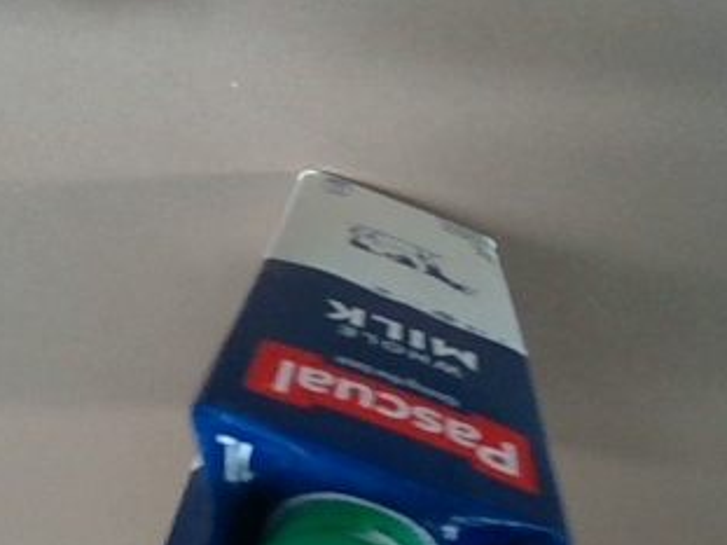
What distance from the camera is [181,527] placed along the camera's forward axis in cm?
18.8

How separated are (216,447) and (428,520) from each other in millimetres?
39

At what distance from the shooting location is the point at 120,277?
13.68 inches

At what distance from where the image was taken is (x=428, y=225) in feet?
1.01

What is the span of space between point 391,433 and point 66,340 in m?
0.23

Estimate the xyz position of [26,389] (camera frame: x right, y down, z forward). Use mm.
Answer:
(-140, 49, 365)

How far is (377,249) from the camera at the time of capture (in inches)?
10.33

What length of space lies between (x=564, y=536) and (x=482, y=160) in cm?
18.7

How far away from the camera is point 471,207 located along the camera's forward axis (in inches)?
13.14

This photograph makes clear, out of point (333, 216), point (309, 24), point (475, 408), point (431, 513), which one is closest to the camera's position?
point (431, 513)

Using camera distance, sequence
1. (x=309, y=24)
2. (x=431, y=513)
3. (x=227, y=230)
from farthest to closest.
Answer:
(x=227, y=230), (x=309, y=24), (x=431, y=513)

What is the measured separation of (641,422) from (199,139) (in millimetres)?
200

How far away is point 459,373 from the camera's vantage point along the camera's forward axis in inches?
7.98

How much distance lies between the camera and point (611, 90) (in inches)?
12.56

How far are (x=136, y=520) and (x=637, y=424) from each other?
212 millimetres

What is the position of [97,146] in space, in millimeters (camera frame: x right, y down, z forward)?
(-99, -46, 332)

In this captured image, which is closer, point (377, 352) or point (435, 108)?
point (377, 352)

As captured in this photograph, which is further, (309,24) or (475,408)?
(309,24)

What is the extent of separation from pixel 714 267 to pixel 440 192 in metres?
0.10

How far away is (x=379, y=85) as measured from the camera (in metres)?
0.32

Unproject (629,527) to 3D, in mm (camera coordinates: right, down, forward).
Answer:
(108, 104, 371)

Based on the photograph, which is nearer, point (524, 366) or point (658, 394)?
point (524, 366)

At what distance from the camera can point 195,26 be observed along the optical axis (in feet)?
1.04
